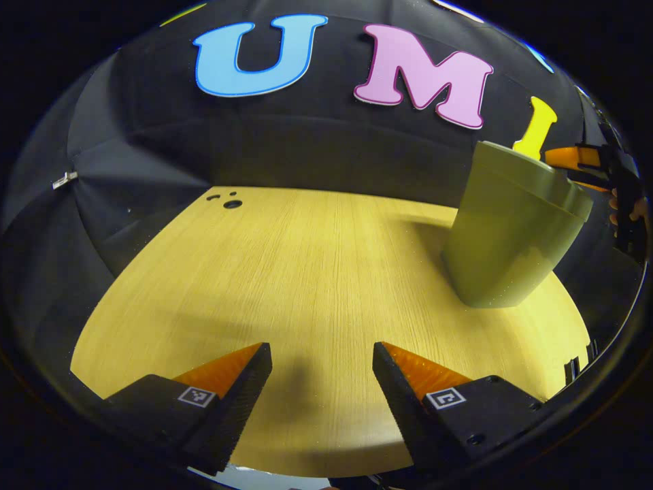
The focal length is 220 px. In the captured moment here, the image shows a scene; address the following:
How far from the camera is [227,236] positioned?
44.0 cm

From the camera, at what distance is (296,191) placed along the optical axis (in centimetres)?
66.8

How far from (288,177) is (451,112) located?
50.6 cm

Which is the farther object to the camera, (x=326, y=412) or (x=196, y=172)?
(x=196, y=172)

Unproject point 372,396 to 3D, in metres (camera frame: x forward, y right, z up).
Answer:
(0.192, 0.056, -0.200)

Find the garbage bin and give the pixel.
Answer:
(513, 237)

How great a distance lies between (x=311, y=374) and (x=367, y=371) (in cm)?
6.9

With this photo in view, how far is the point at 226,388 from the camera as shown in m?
0.077

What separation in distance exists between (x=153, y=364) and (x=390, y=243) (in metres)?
0.508

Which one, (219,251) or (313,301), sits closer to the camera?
(313,301)

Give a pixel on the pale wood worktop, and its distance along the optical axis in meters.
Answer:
(290, 272), 0.368 meters

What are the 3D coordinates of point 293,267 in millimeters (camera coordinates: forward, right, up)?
(381, -58, -44)

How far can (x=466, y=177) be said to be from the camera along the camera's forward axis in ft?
1.771

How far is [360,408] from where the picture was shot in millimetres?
178

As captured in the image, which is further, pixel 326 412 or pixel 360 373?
pixel 360 373

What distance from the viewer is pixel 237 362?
0.107m

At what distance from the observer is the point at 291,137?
0.499 m

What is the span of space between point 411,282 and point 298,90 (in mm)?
542

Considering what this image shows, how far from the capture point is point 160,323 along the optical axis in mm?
234
